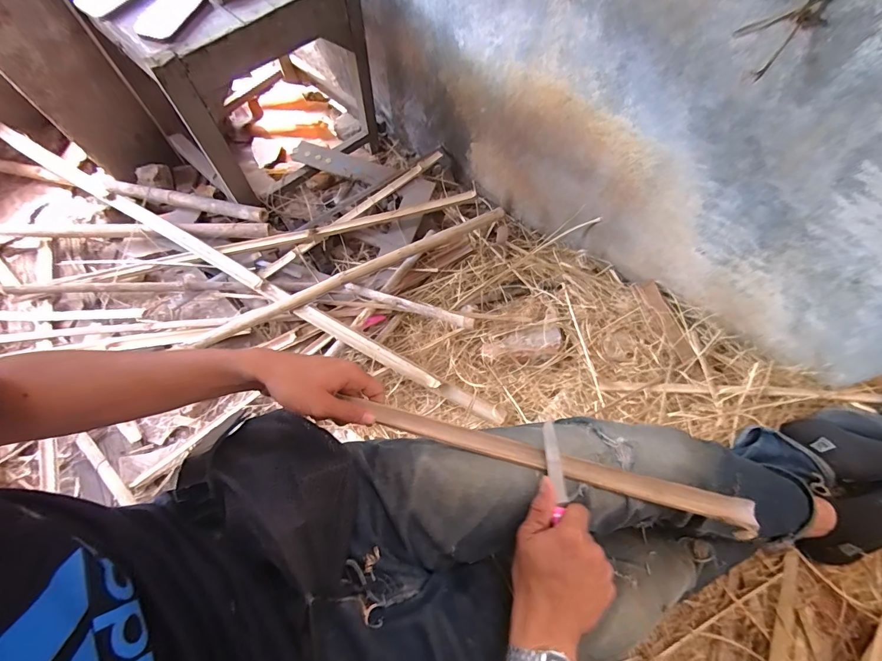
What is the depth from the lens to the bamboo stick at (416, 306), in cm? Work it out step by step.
Opposite edges: (344, 288), (474, 325)
True span across the view ≈ 29.3 cm
Apparent span = √((474 - 344)² + (325 - 288)²) = 135 px
Focal length ≈ 400 px
Distance = focal length × true span / apparent span = 400 × 29.3 / 135 = 86.8 cm
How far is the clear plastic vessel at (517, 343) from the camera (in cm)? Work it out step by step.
Opposite edges: (481, 351), (562, 338)
True span across the view ≈ 18.0 cm
Apparent span = √((562 - 481)² + (351 - 338)²) = 82 px
Distance = focal length × true span / apparent span = 400 × 18.0 / 82 = 87.8 cm
